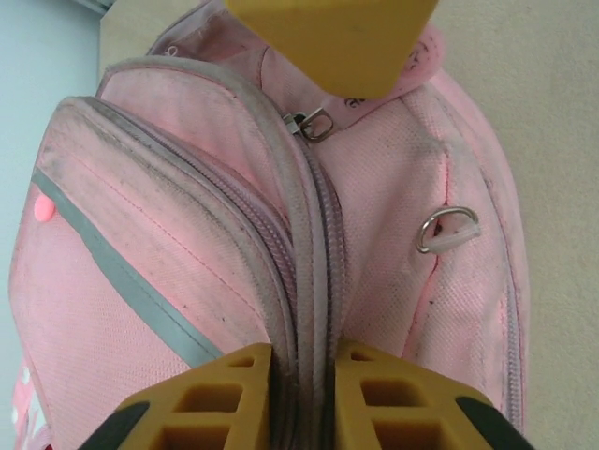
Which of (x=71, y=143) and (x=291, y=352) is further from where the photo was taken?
(x=71, y=143)

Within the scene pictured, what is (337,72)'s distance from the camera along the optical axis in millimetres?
76

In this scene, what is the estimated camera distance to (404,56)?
2.67 inches

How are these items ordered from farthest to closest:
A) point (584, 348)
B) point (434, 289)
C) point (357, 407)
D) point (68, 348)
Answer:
1. point (68, 348)
2. point (584, 348)
3. point (434, 289)
4. point (357, 407)

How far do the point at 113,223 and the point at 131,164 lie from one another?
0.080 ft

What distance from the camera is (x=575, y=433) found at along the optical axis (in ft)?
0.440

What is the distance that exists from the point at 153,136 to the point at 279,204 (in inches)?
2.28

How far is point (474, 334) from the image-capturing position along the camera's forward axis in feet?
0.315

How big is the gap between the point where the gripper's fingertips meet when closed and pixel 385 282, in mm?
31

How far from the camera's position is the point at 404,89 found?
0.313ft

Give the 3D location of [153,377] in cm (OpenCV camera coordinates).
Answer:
(-4.9, 5.3, 12.4)

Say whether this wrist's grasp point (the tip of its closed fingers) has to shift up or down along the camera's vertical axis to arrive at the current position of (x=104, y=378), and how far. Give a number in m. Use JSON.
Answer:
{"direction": "down", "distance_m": 0.026}

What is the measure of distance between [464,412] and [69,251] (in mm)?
175

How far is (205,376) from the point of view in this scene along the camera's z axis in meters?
0.073

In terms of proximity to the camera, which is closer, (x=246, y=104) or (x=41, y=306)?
(x=246, y=104)

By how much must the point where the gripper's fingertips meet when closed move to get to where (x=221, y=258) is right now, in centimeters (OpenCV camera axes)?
(-2.1, -2.4, 0.7)

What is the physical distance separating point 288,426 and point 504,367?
64 mm

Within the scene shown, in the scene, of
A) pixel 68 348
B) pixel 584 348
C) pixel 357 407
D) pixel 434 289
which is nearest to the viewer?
pixel 357 407

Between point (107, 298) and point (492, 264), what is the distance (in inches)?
5.45

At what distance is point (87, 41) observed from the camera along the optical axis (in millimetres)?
557

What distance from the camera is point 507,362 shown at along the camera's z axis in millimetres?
101

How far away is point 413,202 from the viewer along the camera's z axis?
0.101 m

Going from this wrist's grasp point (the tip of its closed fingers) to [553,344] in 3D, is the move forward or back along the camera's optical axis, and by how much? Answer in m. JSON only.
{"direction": "forward", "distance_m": 0.047}

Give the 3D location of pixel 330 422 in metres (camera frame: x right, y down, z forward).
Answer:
(0.007, 0.042, 0.076)

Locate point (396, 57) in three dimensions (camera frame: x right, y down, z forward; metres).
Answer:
(0.019, -0.031, 0.068)

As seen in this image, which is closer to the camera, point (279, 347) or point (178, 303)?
point (279, 347)

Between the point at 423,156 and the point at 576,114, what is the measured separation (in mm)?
95
